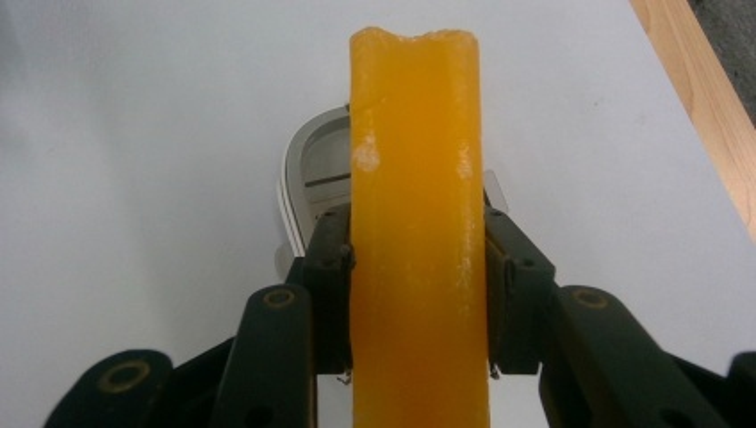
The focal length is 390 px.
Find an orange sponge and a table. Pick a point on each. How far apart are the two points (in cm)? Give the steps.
Orange sponge: at (418, 223), depth ≈ 8.4 cm
Table: at (705, 81), depth ≈ 26.2 cm
Difference across the image ≈ 23.4 cm
Depth difference = 26.2 − 8.4 = 17.8 cm
Total distance = √(difference across the image² + depth difference²) = √(23.4² + 17.8²) = 29.4 cm
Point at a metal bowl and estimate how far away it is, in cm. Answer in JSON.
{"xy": [307, 170], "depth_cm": 18.1}
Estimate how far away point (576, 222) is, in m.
0.225
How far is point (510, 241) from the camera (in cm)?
8.5
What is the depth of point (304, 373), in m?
0.054
